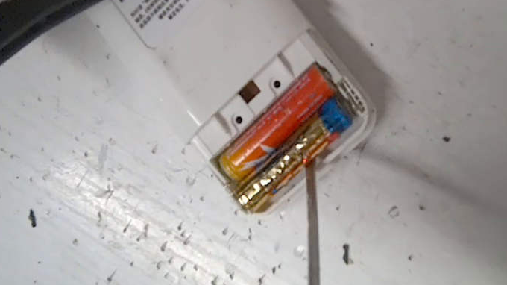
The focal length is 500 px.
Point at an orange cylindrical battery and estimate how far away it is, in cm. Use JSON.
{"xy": [311, 89], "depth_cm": 15.3}
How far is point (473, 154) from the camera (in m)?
0.163
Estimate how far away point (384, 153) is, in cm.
16.7
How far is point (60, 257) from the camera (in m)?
0.186
